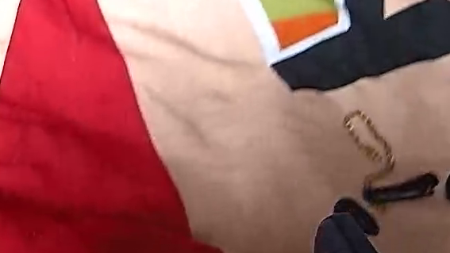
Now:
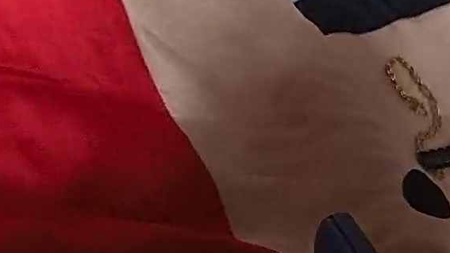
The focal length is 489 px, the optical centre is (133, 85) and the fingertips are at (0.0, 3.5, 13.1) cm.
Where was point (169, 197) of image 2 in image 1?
[152, 218]
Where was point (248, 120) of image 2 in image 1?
[221, 161]
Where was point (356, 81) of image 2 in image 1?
[318, 130]
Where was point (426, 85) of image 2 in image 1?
[382, 134]
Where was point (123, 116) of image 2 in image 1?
[120, 152]
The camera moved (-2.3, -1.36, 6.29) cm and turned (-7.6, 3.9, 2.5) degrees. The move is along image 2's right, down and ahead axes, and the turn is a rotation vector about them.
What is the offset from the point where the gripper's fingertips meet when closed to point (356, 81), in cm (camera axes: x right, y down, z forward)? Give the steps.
Match in image 1: (318, 130)
Lens distortion: too large to triangulate
Depth by eye ≈ 24.4 cm
Right of the camera ≈ 12.0 cm
Down from the camera ≈ -0.2 cm
Offset = (right, down, depth) - fingertips = (12.0, -0.2, 24.4) - (0.0, 3.5, 13.1) = (12.0, -3.7, 11.3) cm
Would closing now pinch that exact spot? no
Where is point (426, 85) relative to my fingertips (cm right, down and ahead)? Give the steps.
Match in image 1: (382, 134)
Lens distortion: too large to triangulate
Depth by eye ≈ 25.2 cm
Right of the camera ≈ 17.3 cm
Down from the camera ≈ 0.0 cm
Offset = (right, down, depth) - fingertips = (17.3, 0.0, 25.2) - (0.0, 3.5, 13.1) = (17.3, -3.5, 12.1) cm
Would closing now pinch that exact spot? no
